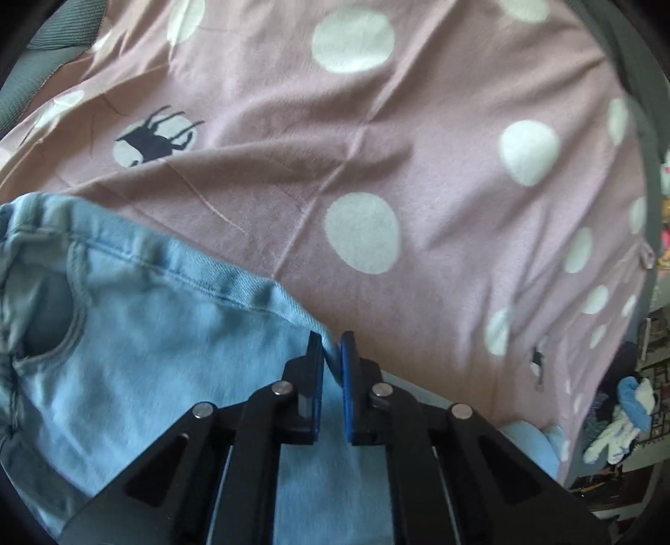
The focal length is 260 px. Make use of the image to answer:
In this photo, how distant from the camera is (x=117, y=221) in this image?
10.6 centimetres

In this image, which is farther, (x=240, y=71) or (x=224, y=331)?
(x=240, y=71)

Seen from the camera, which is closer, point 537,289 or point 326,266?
point 326,266

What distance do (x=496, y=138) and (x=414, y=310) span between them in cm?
17.4

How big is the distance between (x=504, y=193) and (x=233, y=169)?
22.8 cm

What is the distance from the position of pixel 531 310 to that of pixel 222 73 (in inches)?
16.68

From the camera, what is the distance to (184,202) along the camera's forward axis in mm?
138

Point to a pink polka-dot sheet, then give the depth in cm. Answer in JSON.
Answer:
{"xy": [377, 147], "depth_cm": 19.6}

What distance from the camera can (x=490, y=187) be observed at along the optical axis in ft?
0.632

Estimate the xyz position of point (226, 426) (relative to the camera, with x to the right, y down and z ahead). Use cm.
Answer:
(-3.4, 4.8, 6.5)

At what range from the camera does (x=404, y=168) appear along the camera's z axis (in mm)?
207

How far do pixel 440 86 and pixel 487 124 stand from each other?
55mm

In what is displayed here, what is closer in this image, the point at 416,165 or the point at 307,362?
the point at 307,362

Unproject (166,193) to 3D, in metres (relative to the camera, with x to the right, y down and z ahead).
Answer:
(-0.106, -0.050, 0.130)

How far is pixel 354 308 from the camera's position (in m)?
0.172

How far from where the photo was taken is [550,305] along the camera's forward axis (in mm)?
263

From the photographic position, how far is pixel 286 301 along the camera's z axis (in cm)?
12.8

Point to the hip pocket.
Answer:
[46, 319]

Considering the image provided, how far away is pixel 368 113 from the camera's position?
0.188 metres
